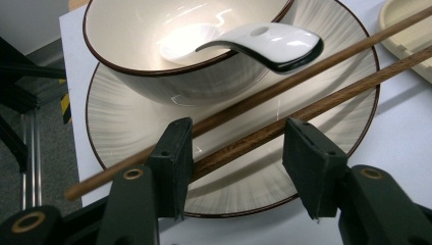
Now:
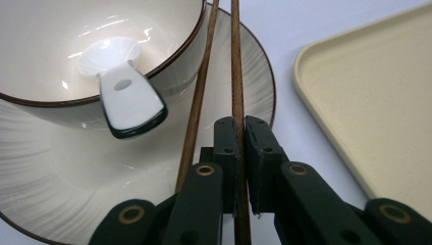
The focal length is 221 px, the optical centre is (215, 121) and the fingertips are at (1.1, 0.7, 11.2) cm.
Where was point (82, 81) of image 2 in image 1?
[165, 63]
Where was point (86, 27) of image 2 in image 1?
[168, 15]
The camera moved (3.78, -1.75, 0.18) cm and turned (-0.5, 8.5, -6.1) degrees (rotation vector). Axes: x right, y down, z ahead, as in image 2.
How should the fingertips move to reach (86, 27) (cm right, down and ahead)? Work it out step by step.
In image 1: (168, 15)
Lens distortion: small
Corrected for the turn = (168, 15) rotated by (0.5, -8.5, 6.1) degrees = (145, 2)
Parallax in x = 145 − 86 = 59 px
Pixels from centre = 145 − 215 = -70 px
Depth = (focal length × move right − pixels from centre × move ahead) / parallax = (221 × 3.78 − (-70) × 0.18) / 59 = (835.38 − (-12.6)) / 59 = 847.98 / 59 = 14.4 cm
Right of the camera = (x − centre x) × depth / focal length = (86 − 215) × 14.4 / 221 = -8.4 cm
Down from the camera = (y − centre y) × depth / focal length = (27 − 121) × 14.4 / 221 = -6.1 cm
From the fingertips = (right, down, depth) − fingertips = (-8.4, -6.1, 14.4) − (1.1, 0.7, 11.2) = (-9.5, -6.8, 3.2) cm
Would closing now pinch that exact spot? no
